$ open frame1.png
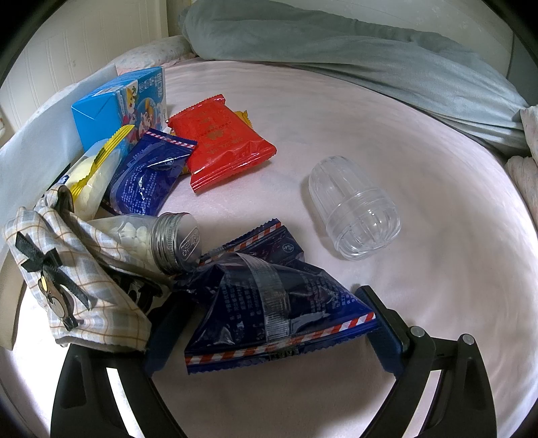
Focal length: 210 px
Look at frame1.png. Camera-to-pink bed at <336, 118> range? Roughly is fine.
28 cm
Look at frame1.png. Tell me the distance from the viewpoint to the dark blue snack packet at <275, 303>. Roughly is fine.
8 cm
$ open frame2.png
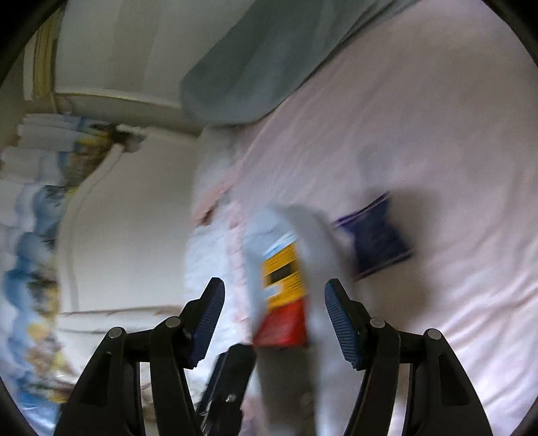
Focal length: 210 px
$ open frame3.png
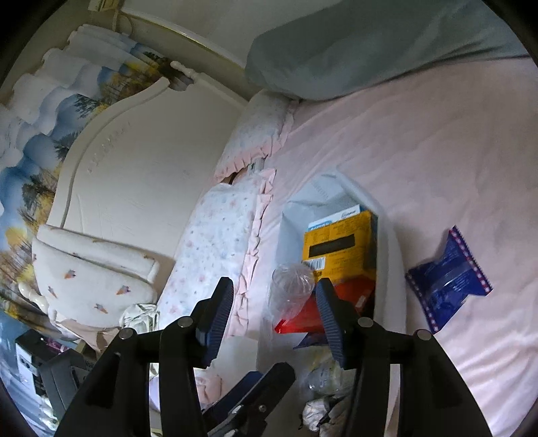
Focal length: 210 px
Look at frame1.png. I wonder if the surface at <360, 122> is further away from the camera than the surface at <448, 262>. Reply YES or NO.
YES
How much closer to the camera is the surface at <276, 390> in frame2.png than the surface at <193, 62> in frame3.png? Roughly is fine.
72 cm
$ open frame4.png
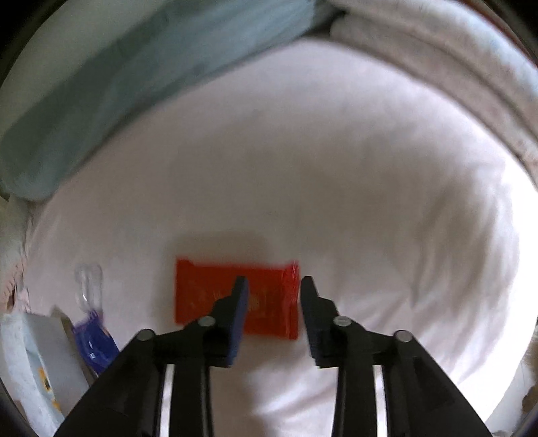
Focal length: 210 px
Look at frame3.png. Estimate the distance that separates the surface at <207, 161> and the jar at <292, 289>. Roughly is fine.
88 cm
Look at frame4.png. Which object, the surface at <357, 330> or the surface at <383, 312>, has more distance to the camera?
the surface at <383, 312>
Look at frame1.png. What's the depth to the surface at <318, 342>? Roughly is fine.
7 cm
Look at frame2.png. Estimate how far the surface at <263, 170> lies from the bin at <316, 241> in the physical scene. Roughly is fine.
38 cm
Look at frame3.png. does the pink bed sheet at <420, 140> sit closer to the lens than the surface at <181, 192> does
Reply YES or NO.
YES
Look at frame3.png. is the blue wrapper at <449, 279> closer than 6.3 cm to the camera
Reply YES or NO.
NO
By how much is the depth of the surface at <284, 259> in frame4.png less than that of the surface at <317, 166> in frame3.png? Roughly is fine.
30 cm
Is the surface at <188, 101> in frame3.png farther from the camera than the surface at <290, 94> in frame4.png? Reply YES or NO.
YES
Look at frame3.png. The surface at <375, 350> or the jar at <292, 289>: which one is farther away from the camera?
the jar at <292, 289>
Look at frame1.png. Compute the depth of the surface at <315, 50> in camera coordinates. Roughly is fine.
34 cm
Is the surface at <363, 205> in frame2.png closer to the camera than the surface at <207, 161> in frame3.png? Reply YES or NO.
YES
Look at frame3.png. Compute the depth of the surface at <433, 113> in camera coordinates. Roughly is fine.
25 cm
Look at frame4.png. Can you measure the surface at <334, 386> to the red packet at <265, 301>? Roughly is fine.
9 cm
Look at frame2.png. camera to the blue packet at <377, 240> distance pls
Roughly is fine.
23 cm
